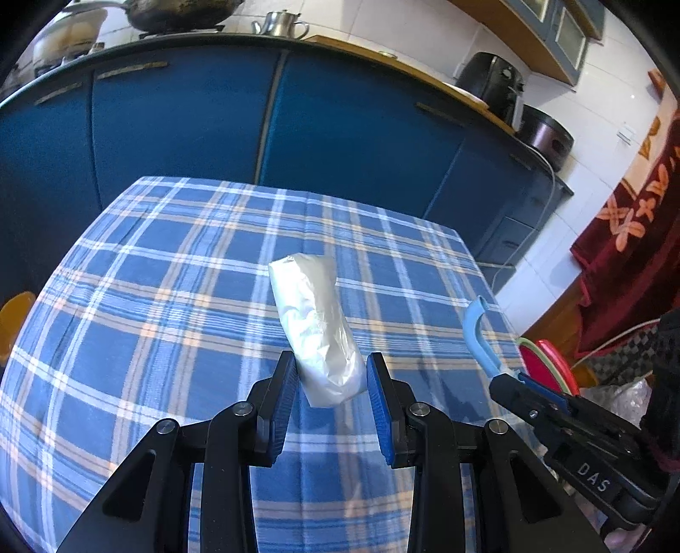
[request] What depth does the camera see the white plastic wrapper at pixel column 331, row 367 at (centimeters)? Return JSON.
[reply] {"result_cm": 11.3}
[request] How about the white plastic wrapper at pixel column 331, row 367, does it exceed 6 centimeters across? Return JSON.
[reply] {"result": false}
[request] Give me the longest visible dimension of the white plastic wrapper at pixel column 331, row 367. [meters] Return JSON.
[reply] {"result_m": 0.072}
